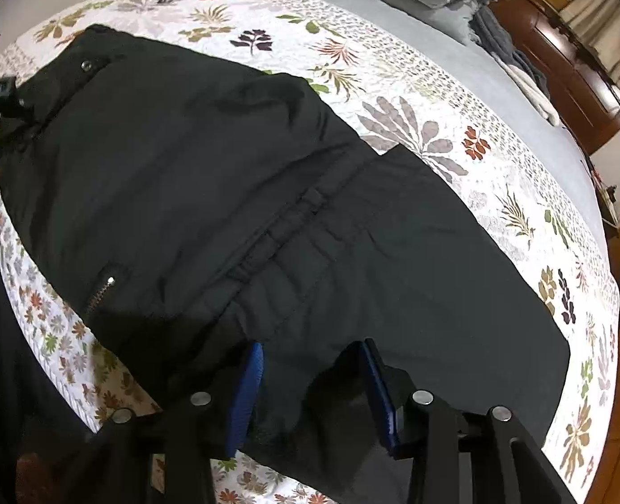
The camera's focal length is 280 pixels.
Between the zip pocket at pixel column 102, row 290 and the floral quilt at pixel column 423, row 118, what's the distance?
Answer: 43.6 cm
between the zip pocket at pixel column 102, row 290 and the floral quilt at pixel column 423, row 118 which is further from camera
Answer: The floral quilt
In three-dimensional space, how far apart are the surface at column 286, row 311 and the surface at column 334, row 480?
Answer: 10.1 cm
what is distance of the surface at column 224, row 59 to the camera
Answer: 20.9 cm
How far away does the surface at column 286, row 311 sit from the point where this was shot?
Answer: 13.8 cm
Can you measure the surface at column 296, row 383 to the surface at column 224, row 59?
Answer: 27.8 cm
How far back from the lens is the surface at column 254, row 81?
Answer: 20.7 cm
